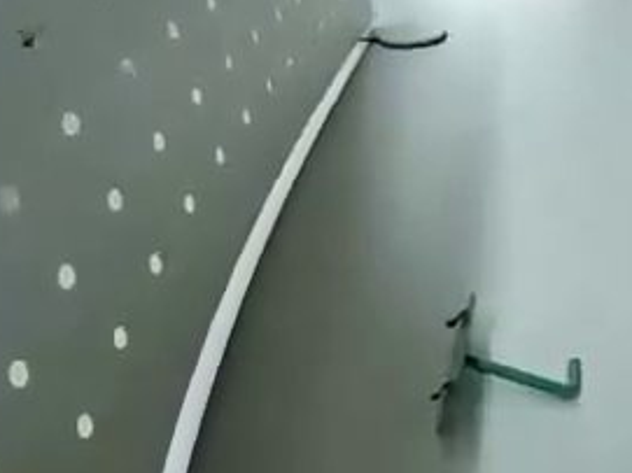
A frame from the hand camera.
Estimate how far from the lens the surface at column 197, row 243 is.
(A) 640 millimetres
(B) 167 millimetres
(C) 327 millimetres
(B)
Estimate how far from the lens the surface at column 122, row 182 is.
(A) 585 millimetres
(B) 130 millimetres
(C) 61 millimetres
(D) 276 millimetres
(B)
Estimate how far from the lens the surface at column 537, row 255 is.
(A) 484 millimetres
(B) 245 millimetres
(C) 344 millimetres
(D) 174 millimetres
(D)
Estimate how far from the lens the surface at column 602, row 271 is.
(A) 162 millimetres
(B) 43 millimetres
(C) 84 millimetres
(A)
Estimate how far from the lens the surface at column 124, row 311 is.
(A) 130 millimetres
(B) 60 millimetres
(A)
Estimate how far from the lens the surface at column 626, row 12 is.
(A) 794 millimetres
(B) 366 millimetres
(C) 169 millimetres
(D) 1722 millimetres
(B)
